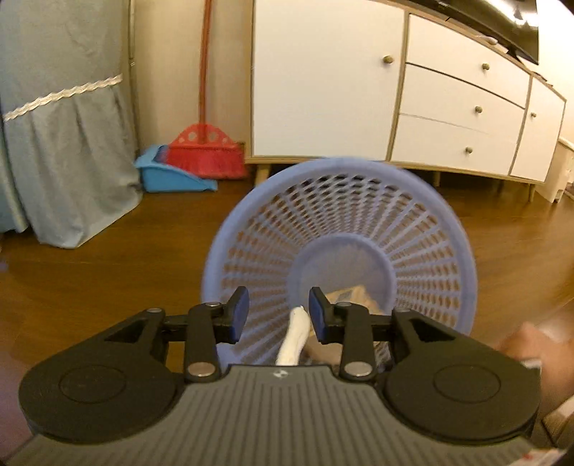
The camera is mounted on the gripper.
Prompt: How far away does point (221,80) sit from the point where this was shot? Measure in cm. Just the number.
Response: 70.6

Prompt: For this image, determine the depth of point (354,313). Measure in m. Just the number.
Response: 0.090

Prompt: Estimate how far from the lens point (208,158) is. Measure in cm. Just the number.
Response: 77.0

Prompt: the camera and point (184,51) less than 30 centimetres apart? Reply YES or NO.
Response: NO

